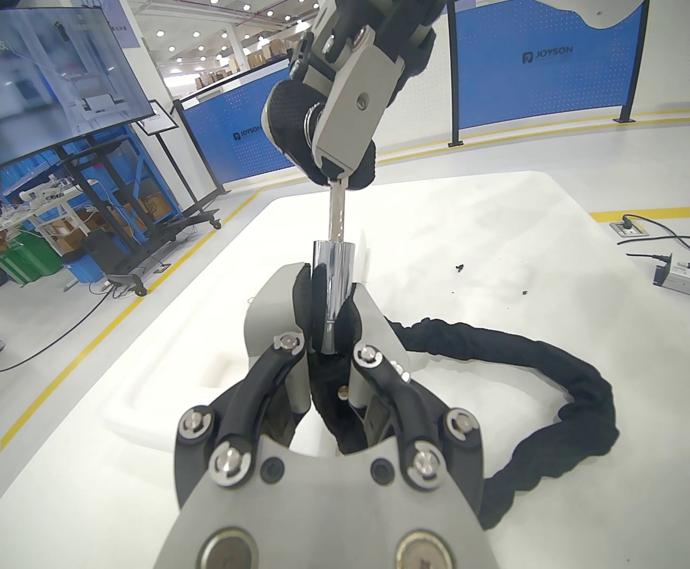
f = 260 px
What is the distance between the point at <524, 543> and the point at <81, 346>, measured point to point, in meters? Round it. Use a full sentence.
In the real scene, the point at <524, 543> and the point at <81, 346> are separated by 2.16 meters, point to point.
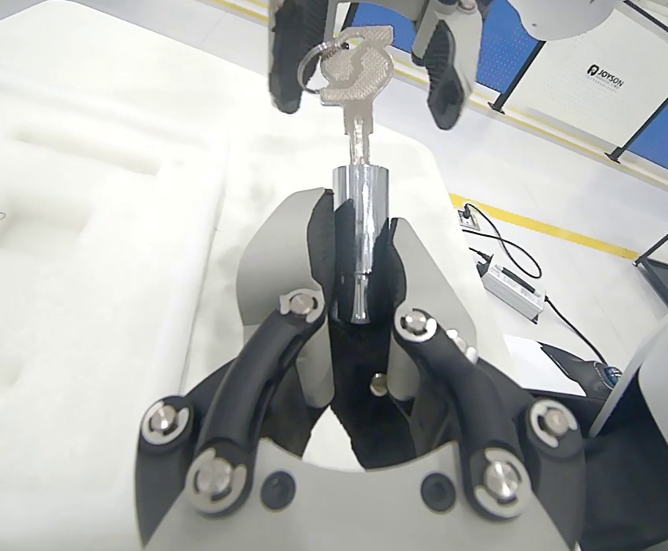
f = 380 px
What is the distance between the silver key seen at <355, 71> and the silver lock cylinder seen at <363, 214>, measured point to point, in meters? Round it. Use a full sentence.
In the real scene, the silver key seen at <355, 71> and the silver lock cylinder seen at <363, 214> are separated by 0.05 meters, point to point.
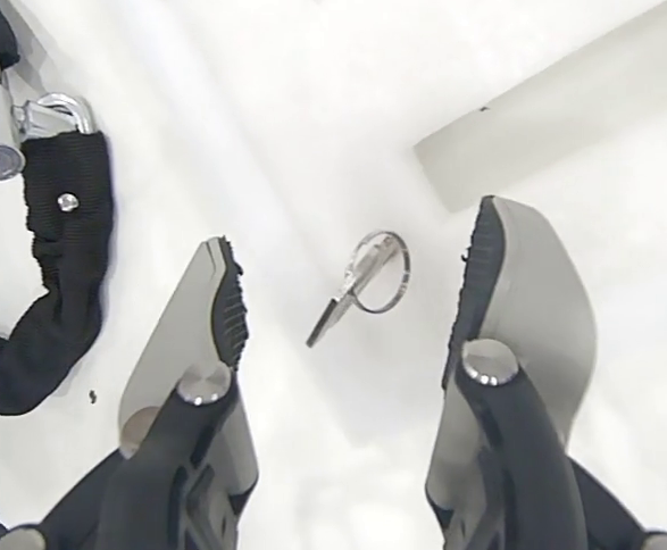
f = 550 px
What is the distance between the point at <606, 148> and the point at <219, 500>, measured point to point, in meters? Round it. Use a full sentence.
In the real scene, the point at <606, 148> and the point at <219, 500> are separated by 0.12 meters, point to point.
